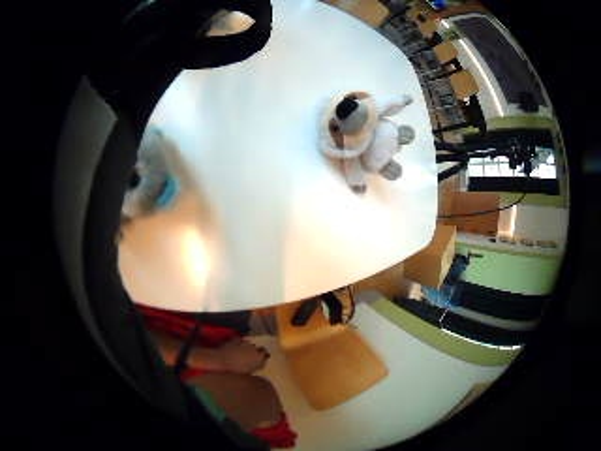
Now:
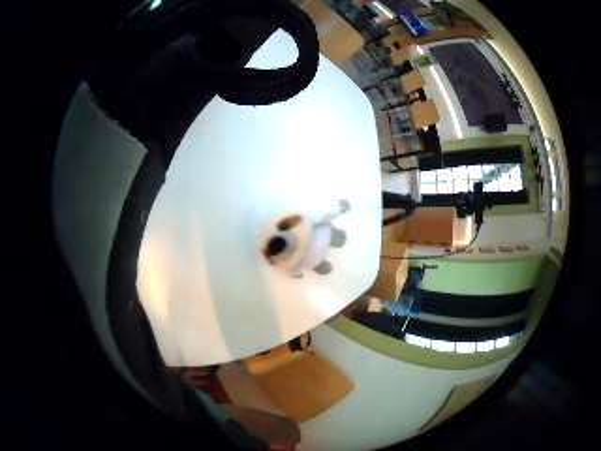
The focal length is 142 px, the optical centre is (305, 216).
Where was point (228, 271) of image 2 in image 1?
[274, 155]
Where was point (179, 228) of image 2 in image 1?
[227, 103]
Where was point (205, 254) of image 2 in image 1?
[251, 131]
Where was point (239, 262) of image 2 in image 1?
[289, 146]
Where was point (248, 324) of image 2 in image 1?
[290, 244]
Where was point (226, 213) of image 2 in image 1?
[279, 93]
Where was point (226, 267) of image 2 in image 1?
[272, 150]
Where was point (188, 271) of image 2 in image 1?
[226, 150]
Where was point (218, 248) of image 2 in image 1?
[267, 127]
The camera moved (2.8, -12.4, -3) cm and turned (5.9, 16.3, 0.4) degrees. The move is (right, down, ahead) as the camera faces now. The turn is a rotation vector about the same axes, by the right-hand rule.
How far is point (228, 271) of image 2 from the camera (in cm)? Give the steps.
Match in image 1: (274, 155)
Lens distortion: too large to triangulate
Estimated depth: about 16.5 cm
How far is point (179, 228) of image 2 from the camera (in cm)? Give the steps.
Match in image 1: (227, 103)
Lens distortion: too large to triangulate
Estimated depth: about 12.5 cm
